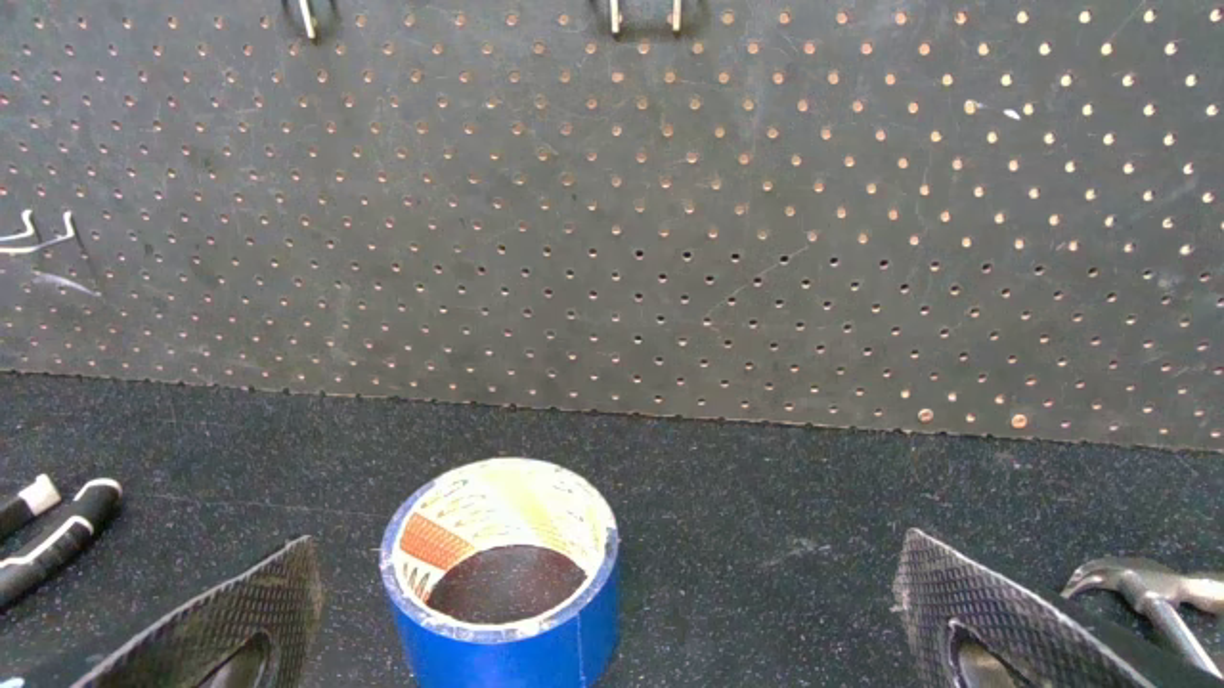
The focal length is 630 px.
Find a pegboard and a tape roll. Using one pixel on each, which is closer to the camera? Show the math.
Pegboard: pixel (827, 213), depth ≈ 31.5 cm
Tape roll: pixel (507, 503), depth ≈ 28.4 cm
Compare the depths: 28.4 < 31.5
Answer: tape roll
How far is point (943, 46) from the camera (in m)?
0.276
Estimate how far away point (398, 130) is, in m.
0.326
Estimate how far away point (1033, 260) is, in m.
0.312
